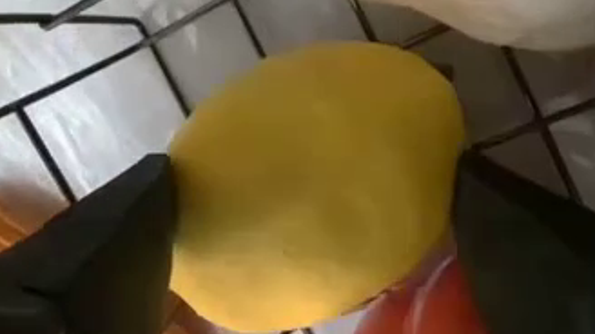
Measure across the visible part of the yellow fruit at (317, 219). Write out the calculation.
Physical span ≈ 4.9 cm
Edge pixels: (315, 46), (319, 322)
Span in pixels = √((319 − 315)² + (322 − 46)²) = 276 px
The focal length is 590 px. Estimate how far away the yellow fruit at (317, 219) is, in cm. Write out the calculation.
Distance = focal length × physical span / span in pixels = 590 × 4.9 / 276 = 10.5 cm
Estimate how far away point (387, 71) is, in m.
0.107
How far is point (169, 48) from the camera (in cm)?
14.0
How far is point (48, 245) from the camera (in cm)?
7.0
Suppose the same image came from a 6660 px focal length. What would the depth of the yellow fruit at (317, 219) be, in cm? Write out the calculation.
Distance = focal length × physical span / span in pixels = 6660 × 4.9 / 276 = 118.2 cm
